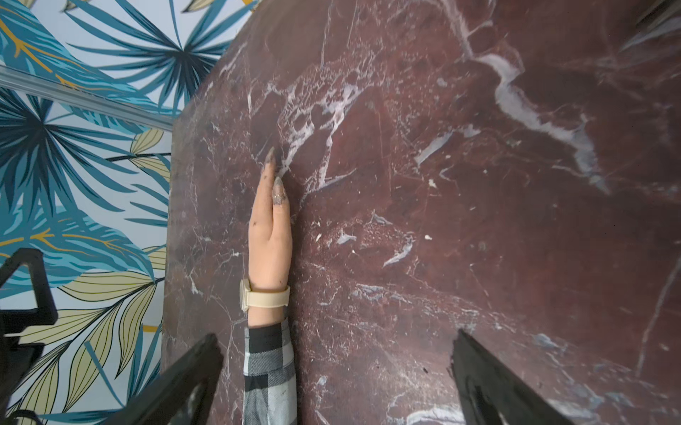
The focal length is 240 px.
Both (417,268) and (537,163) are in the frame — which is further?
(417,268)

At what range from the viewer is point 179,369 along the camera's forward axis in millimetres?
74

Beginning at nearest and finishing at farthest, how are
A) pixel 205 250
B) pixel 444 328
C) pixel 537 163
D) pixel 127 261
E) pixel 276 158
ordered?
1. pixel 537 163
2. pixel 444 328
3. pixel 276 158
4. pixel 205 250
5. pixel 127 261

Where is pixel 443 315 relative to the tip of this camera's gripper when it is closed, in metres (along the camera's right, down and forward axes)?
(0.081, 0.024, 0.083)

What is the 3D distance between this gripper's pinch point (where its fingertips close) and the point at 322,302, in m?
0.172

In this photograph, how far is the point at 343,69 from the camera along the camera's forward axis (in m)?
0.268

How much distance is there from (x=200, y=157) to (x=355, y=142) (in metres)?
0.453

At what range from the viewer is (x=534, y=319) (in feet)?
0.474

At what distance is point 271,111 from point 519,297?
35.3 centimetres

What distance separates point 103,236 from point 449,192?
2.753 feet

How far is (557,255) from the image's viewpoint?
0.459 feet

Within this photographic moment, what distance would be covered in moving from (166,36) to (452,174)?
0.631 metres

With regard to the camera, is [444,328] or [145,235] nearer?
[444,328]

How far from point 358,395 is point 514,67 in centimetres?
27.6

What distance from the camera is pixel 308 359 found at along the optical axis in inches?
10.51

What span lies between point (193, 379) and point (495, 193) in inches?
7.39

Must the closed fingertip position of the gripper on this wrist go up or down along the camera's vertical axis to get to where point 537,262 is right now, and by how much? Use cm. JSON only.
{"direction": "up", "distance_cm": 2.0}

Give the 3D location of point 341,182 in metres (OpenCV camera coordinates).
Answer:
(0.007, -0.027, 0.258)

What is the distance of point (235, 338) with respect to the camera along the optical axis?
14.86 inches

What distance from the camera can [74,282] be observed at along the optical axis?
1.911ft

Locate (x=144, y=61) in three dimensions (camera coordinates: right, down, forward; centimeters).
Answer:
(-44.5, -32.1, 55.7)

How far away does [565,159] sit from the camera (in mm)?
141

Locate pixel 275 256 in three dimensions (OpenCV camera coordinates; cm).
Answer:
(-6.6, 4.9, 26.8)

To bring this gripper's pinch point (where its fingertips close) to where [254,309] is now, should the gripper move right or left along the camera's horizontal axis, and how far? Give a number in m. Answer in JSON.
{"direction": "left", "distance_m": 0.090}

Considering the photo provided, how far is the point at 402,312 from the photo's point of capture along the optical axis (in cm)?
20.0

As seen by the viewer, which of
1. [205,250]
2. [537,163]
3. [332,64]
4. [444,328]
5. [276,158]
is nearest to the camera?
[537,163]

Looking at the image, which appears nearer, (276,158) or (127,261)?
(276,158)
